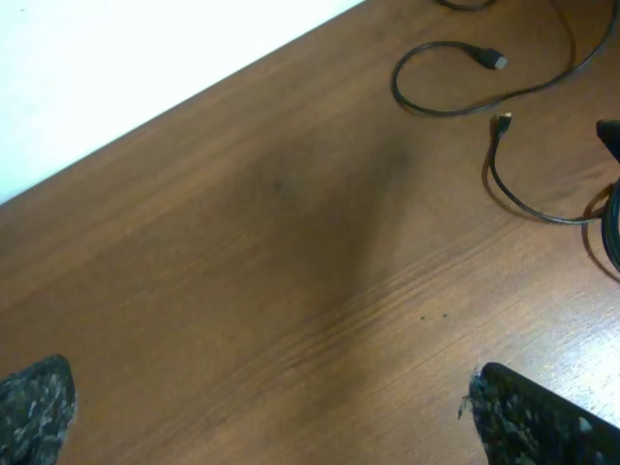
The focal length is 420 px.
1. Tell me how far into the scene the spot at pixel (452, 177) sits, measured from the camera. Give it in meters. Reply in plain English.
The camera sees the spot at pixel (452, 177) at a depth of 0.573 meters.
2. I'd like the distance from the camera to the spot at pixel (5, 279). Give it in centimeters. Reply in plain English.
The spot at pixel (5, 279) sits 54.7 centimeters from the camera.
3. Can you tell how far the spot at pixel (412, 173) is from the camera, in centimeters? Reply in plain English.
The spot at pixel (412, 173) sits 57.7 centimeters from the camera.
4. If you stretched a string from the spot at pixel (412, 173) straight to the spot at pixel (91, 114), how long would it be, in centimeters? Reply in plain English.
A straight line from the spot at pixel (412, 173) to the spot at pixel (91, 114) would be 44.4 centimeters long.
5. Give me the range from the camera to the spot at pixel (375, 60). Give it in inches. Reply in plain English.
The z-distance from the camera to the spot at pixel (375, 60) is 25.2 inches.
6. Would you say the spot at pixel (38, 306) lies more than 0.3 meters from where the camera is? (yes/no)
Yes.
